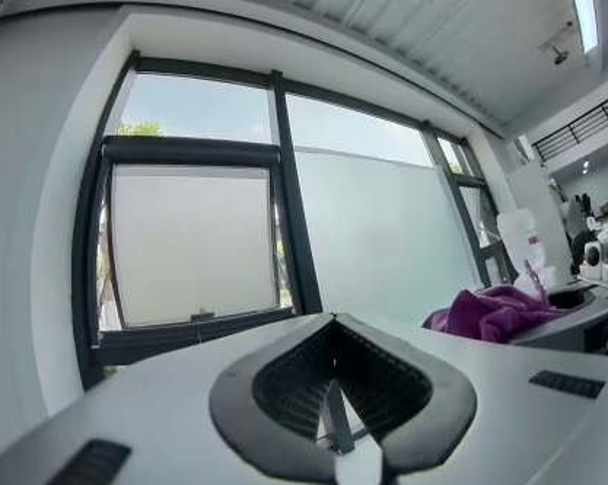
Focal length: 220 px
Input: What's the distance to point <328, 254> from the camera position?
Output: 45.0 in
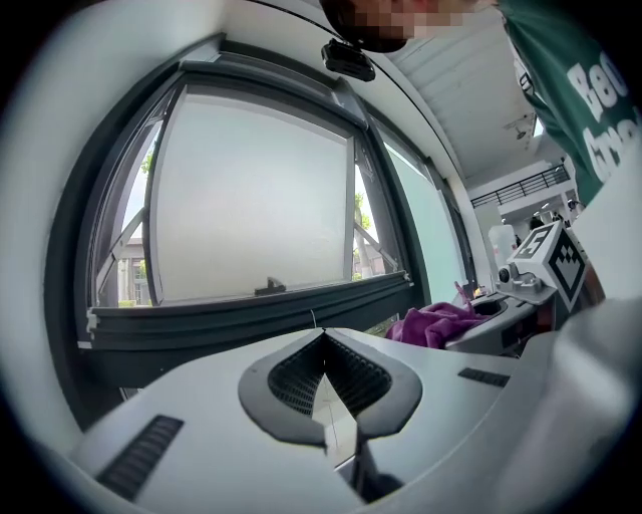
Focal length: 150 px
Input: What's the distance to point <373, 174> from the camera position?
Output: 22.7 in
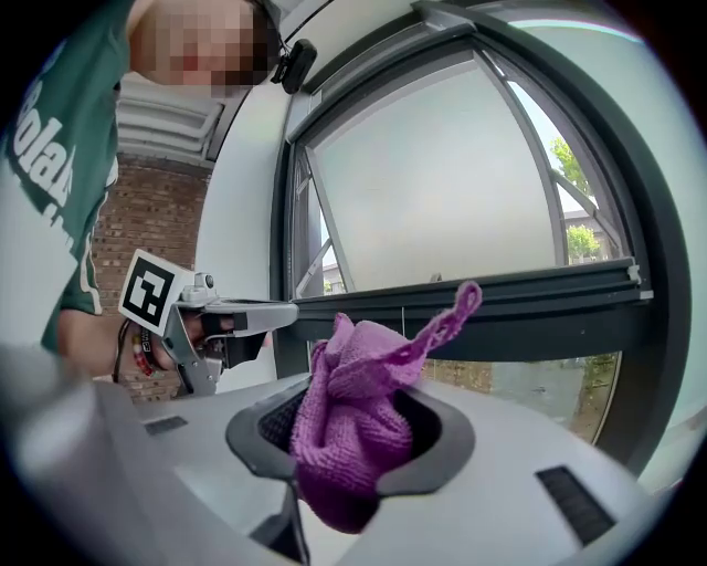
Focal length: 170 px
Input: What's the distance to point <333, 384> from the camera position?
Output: 3.0 in
